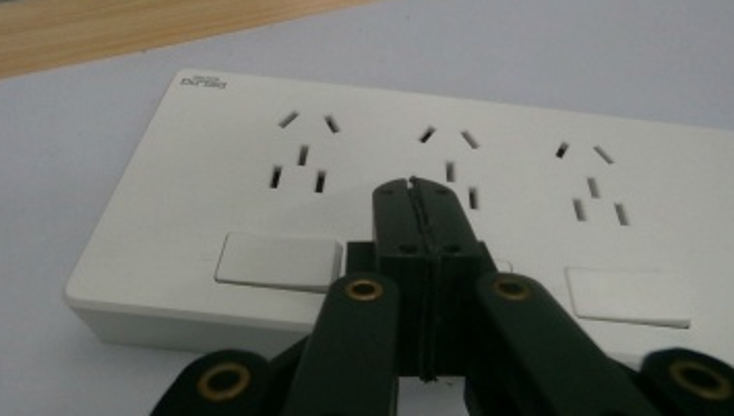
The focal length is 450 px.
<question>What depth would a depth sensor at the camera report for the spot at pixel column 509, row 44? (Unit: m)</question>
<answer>0.217 metres.</answer>
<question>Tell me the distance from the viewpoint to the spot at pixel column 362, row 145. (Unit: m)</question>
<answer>0.137 metres.</answer>
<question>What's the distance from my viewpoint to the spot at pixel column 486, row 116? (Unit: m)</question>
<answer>0.150 metres.</answer>
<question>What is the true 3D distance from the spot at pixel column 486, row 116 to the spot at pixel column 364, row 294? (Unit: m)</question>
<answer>0.096 metres.</answer>
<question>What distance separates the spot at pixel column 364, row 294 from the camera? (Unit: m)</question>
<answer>0.075 metres.</answer>
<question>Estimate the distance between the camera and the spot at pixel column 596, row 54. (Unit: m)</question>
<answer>0.219 metres.</answer>
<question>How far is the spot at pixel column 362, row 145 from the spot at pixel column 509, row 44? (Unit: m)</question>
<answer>0.123 metres.</answer>
